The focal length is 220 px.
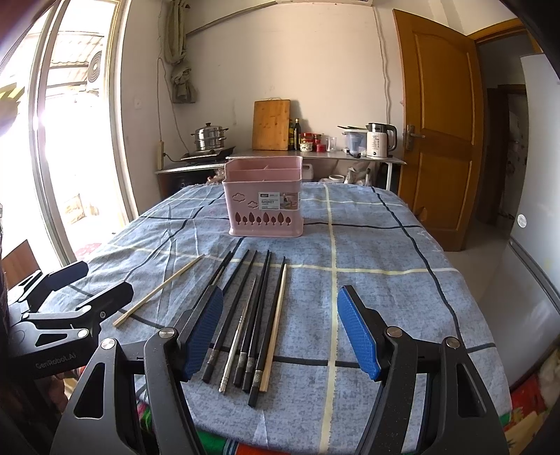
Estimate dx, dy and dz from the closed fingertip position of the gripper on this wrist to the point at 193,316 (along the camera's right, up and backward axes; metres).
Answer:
(-0.038, 0.001, 0.045)

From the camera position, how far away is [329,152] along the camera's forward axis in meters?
1.536

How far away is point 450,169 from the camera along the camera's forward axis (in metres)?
1.177

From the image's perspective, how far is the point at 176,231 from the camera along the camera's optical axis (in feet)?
1.478

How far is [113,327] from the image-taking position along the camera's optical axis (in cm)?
20.6

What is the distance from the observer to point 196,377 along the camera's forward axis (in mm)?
167

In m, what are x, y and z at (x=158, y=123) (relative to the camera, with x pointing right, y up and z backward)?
(-0.974, 0.904, -1.375)

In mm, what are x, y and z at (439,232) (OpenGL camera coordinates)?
(1334, 18, -1424)

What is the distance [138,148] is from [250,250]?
1490mm

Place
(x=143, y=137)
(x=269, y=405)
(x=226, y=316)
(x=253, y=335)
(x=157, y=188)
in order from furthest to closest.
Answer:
1. (x=157, y=188)
2. (x=143, y=137)
3. (x=226, y=316)
4. (x=253, y=335)
5. (x=269, y=405)

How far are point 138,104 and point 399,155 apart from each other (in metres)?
1.963

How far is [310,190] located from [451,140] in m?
1.353

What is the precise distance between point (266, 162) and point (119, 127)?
54.53 inches

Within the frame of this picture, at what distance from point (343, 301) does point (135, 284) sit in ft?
1.067

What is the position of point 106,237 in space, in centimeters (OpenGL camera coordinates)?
(-204.1, -3.2, -195.6)

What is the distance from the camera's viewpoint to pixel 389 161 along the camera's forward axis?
1.170 metres

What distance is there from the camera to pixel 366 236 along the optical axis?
0.389 meters

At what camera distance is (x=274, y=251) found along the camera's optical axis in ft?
1.194

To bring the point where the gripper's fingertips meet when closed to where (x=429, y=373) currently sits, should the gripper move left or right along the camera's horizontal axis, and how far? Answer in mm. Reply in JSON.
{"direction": "right", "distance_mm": 58}

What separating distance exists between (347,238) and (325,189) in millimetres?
316

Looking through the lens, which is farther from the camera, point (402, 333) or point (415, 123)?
point (415, 123)

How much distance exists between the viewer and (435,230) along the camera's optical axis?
142.4 centimetres

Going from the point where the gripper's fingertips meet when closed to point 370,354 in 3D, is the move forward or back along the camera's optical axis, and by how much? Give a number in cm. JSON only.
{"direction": "back", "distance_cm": 6.2}

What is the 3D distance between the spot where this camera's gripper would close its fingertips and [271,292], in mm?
156

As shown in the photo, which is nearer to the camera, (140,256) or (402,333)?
(402,333)

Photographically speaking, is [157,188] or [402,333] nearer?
[402,333]

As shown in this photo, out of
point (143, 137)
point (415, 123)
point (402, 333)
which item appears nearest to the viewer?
point (402, 333)
